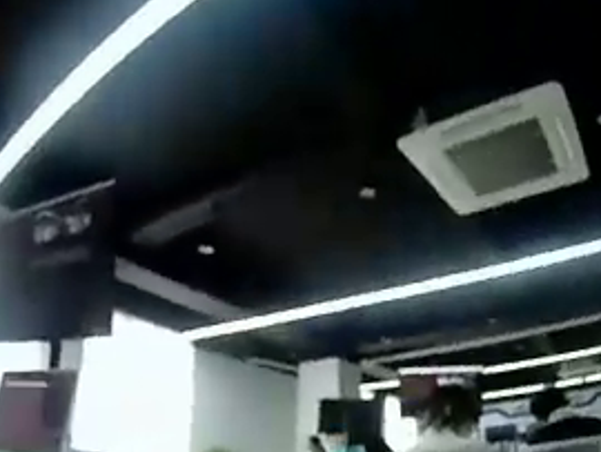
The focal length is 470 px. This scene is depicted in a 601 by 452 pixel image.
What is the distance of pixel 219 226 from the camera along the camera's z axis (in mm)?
4129

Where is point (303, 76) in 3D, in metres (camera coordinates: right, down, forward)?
(0.024, -0.884, 2.695)

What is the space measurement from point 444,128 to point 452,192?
0.607 m

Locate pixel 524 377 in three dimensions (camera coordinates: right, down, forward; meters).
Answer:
(2.974, 1.915, 5.493)

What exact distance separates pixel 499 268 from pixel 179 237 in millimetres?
2959

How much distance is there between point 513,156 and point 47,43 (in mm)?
2765

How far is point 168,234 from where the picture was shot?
428.1 cm

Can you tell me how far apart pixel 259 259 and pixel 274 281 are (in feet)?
1.661

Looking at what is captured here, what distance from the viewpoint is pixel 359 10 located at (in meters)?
2.265

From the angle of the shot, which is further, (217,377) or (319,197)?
(217,377)

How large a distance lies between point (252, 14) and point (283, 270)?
287.8 cm

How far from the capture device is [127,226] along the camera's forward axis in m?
4.197

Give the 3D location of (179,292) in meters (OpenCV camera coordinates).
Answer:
(-1.360, 0.735, 5.141)

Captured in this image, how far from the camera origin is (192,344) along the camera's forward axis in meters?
6.047

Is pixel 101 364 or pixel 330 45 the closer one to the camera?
pixel 330 45

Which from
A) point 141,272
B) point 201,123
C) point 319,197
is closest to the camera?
point 201,123

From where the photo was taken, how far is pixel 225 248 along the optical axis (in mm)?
4443

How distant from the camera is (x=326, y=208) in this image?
382.2 centimetres

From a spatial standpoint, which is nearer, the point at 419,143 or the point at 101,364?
the point at 419,143

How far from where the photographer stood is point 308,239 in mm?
4211

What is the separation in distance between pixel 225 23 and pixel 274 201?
1.676 meters

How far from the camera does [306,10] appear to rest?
2290mm

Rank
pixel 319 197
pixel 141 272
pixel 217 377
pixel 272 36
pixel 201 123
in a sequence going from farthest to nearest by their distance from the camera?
pixel 217 377
pixel 141 272
pixel 319 197
pixel 201 123
pixel 272 36
